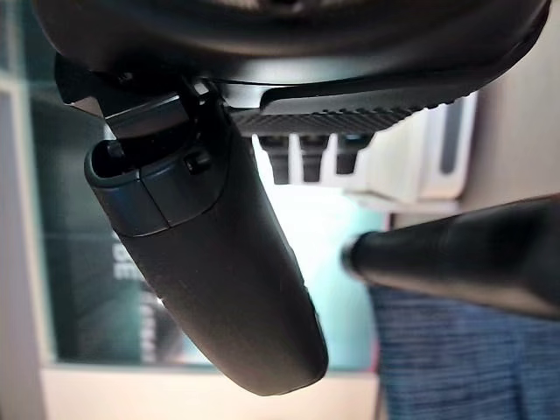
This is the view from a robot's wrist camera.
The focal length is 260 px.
| deeper of pixel (x=226, y=137) and pixel (x=295, y=299) | pixel (x=295, y=299) |
| pixel (x=514, y=214) depth estimate (centimetres) | 14 |
| pixel (x=522, y=48) depth value (centimetres) | 5 |
